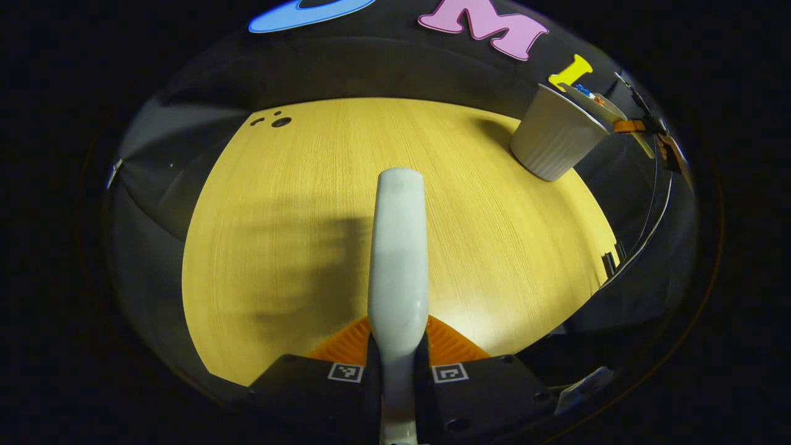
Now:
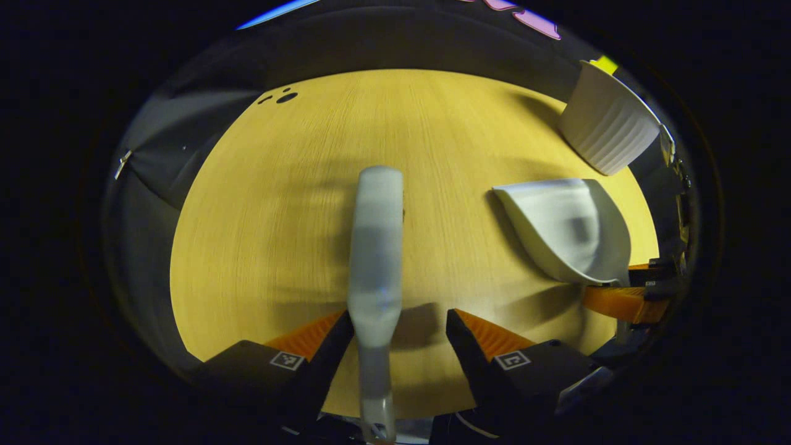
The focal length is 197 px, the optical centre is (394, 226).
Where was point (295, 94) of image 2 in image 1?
[289, 118]
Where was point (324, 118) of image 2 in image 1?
[325, 144]
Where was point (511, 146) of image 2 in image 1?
[473, 167]
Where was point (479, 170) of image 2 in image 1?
[452, 189]
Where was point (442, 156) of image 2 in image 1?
[426, 178]
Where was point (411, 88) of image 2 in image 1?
[391, 118]
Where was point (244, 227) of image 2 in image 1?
[272, 241]
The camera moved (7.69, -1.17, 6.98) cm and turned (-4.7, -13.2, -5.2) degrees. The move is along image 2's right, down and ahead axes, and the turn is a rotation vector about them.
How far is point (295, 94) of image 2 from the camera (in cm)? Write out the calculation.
Same point in image 1: (289, 118)
Lens distortion: too large to triangulate
Depth by eye ≈ 32.3 cm
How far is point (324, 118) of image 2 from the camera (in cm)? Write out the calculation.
Same point in image 1: (325, 144)
Lens distortion: too large to triangulate
Depth by eye ≈ 26.6 cm
